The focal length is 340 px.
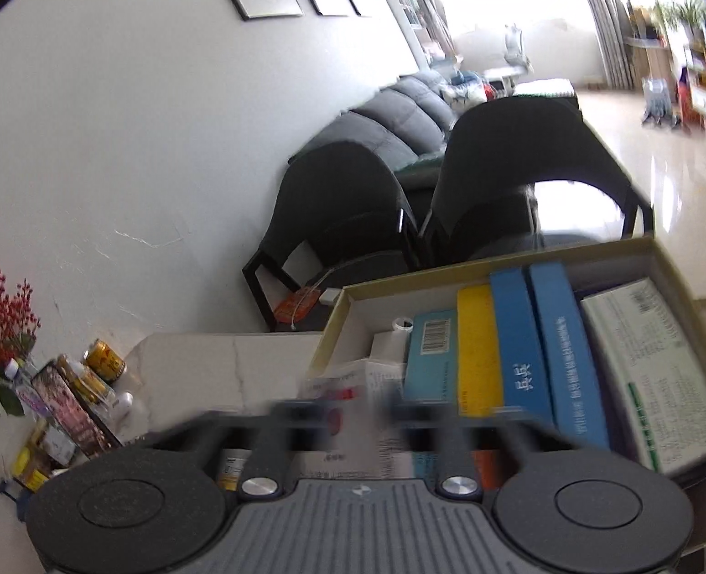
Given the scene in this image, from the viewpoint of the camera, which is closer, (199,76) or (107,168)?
(107,168)

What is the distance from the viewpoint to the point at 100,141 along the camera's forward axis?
0.625 metres

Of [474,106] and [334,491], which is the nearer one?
[334,491]

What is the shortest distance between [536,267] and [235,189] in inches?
39.67

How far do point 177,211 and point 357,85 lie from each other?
4.832 feet

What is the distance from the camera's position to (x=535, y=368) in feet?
0.501

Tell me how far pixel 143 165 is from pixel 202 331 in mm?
490

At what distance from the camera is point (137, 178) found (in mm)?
729

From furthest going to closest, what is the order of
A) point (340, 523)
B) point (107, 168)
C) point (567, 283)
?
1. point (107, 168)
2. point (567, 283)
3. point (340, 523)

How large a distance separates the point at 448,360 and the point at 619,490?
0.174 meters

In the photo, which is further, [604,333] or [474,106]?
[474,106]

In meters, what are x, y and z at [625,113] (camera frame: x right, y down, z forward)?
(2.575, -1.722, 2.155)

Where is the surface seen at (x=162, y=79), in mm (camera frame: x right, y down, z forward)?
(-571, -629, 763)

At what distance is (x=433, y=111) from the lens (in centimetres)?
206.6

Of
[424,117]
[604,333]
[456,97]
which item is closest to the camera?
[604,333]

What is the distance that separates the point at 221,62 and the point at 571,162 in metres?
1.146

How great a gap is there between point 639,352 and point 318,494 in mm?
166

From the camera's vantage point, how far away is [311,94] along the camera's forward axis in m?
1.405

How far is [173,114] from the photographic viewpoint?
813 millimetres

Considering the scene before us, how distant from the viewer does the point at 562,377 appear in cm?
14.0

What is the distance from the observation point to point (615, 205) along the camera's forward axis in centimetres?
63.3

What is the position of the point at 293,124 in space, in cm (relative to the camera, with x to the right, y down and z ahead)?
(-24.8, -67.6, 129.2)

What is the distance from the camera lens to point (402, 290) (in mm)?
256
